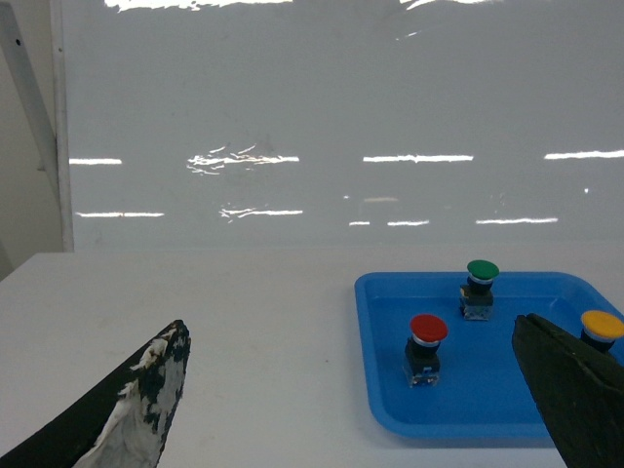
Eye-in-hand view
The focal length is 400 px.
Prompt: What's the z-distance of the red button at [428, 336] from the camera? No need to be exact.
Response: ~39 centimeters.

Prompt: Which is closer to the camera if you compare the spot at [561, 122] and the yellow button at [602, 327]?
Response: The yellow button at [602, 327].

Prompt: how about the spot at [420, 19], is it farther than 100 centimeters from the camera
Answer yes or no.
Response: No.

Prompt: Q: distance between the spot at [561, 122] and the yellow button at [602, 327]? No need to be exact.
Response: ~45 centimeters.

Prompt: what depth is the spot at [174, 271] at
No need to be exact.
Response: ~65 centimeters.

